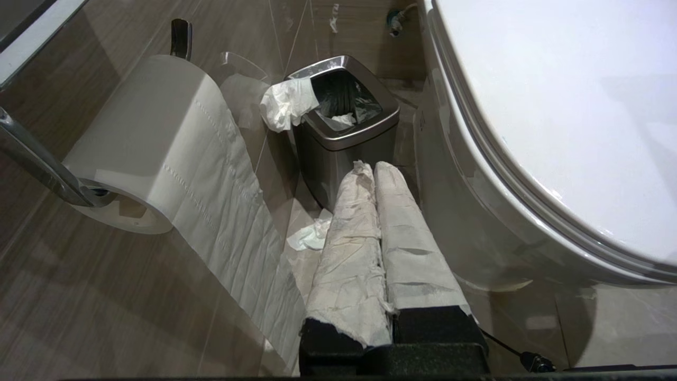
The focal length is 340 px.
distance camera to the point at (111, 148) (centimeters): 17.9
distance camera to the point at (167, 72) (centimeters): 21.3
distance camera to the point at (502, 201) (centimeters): 41.3
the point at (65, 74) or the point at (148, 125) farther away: point at (65, 74)
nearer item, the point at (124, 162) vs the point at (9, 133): point at (9, 133)
